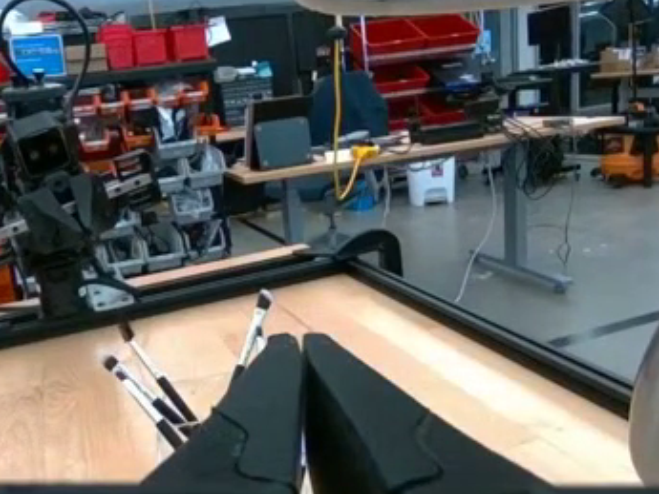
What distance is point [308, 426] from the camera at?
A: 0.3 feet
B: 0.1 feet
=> A
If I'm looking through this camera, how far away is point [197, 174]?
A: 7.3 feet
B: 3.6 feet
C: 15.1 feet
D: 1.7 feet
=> A
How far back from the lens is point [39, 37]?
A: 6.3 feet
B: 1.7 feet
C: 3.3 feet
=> A
